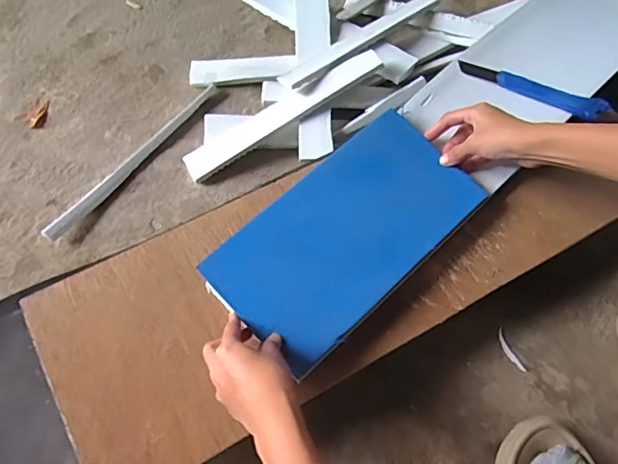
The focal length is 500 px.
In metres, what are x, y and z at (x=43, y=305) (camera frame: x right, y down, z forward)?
(-0.265, 0.074, 0.520)

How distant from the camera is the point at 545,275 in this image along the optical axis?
0.619 meters

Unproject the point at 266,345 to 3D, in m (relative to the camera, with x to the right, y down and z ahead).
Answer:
(-0.039, 0.105, 0.468)

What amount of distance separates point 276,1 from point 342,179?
1.136 feet

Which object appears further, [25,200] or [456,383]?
[25,200]

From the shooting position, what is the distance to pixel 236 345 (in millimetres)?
426

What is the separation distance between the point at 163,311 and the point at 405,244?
26.2cm

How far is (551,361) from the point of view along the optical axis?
55.9cm

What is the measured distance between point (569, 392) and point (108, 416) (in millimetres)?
484

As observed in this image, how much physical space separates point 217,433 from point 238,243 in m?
0.183

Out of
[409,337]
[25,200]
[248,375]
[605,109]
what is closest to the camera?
[248,375]

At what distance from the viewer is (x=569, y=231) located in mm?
545

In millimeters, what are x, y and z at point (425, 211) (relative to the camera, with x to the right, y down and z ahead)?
(129, -22, 542)

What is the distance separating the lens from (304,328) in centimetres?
50.0

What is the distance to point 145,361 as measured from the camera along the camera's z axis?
505mm

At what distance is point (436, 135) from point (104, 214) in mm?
412

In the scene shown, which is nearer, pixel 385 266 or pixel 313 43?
pixel 385 266

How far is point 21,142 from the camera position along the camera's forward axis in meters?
0.666

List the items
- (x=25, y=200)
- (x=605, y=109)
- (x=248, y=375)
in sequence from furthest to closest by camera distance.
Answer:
(x=25, y=200), (x=605, y=109), (x=248, y=375)

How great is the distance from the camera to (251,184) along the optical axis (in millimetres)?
645

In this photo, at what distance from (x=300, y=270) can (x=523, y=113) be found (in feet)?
1.109

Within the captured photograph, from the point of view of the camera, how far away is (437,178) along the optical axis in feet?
1.804

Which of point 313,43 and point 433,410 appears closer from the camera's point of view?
point 433,410
